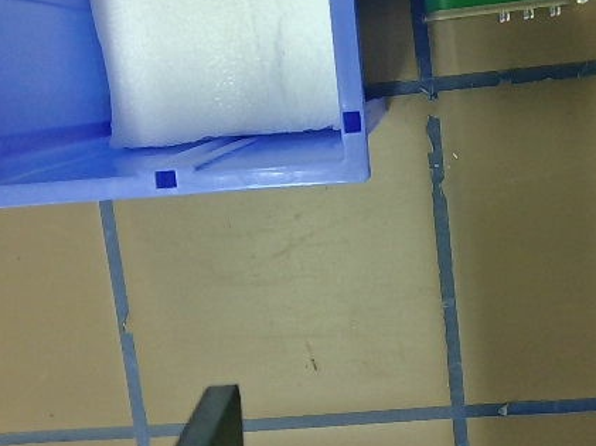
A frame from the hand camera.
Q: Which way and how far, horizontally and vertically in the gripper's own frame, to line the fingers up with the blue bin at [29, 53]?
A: left: 8.4 in; up: 3.7 in
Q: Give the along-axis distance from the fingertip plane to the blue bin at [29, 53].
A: 8.4 in
